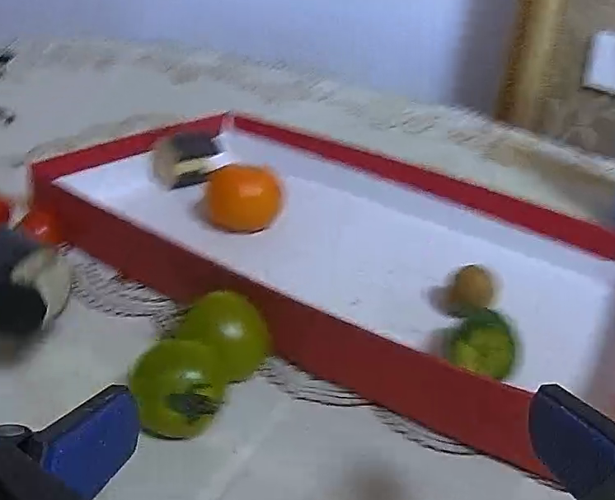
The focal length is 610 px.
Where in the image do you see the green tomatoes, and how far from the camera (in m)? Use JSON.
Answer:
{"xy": [199, 363], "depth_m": 0.197}

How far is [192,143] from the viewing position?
1.283 ft

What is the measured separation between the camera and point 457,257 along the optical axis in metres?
0.36

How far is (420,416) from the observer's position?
0.729 feet

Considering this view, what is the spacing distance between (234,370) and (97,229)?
0.12 metres

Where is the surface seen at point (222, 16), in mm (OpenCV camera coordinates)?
(-161, -435, 1089)

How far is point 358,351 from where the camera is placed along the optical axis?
22.5cm

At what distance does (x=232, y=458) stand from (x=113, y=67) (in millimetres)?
619

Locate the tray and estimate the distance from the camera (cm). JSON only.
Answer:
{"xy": [368, 346], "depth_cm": 22.2}

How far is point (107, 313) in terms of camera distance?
0.27m

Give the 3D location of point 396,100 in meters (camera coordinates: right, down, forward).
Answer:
(0.108, -0.183, 0.735)

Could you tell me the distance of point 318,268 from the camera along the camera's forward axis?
0.33m

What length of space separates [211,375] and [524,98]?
84.3 cm

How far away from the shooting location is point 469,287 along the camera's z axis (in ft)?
0.95

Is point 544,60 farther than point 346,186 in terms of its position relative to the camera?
Yes

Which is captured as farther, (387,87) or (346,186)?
(387,87)

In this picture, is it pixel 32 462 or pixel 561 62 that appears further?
pixel 561 62

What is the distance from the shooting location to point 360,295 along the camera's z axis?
0.31 m

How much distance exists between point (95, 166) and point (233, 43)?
0.81 metres
